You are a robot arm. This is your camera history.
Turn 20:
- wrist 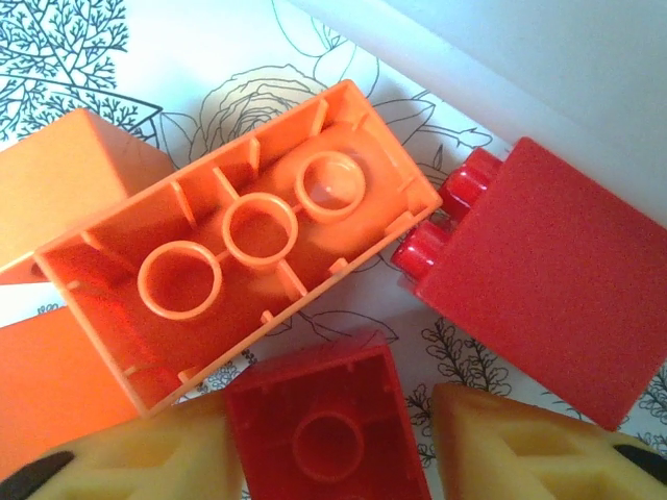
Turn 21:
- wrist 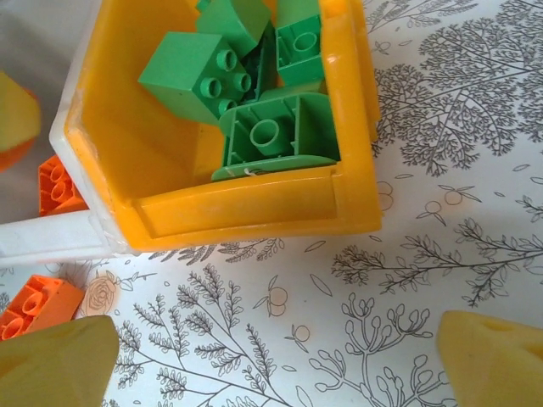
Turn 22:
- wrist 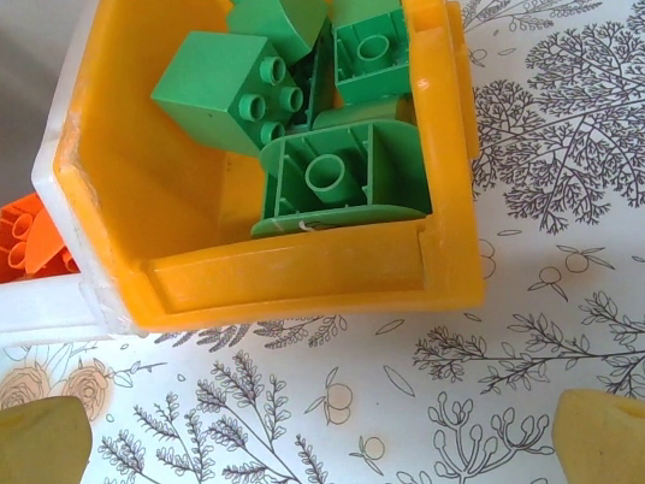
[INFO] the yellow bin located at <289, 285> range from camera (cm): 14.5
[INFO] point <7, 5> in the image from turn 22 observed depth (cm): 23.4
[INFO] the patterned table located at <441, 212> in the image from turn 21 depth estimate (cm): 14.3
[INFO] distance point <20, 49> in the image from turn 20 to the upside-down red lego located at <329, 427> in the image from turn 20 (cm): 12.0
